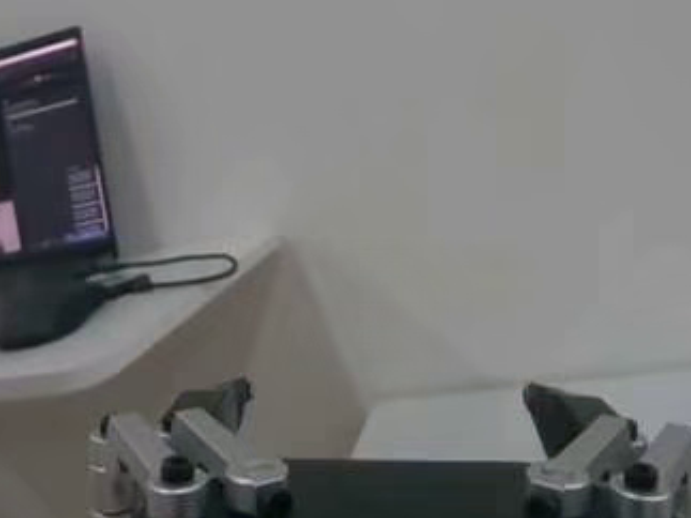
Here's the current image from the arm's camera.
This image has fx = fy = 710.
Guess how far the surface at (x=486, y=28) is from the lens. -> Around 25.9 inches.
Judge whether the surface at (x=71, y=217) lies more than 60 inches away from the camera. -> No.
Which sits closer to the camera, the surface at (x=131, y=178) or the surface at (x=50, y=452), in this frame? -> The surface at (x=131, y=178).
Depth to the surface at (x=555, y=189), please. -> Around 26.5 inches.
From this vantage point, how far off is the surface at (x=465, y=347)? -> Around 28.9 inches.
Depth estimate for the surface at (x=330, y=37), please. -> Around 27.7 inches.
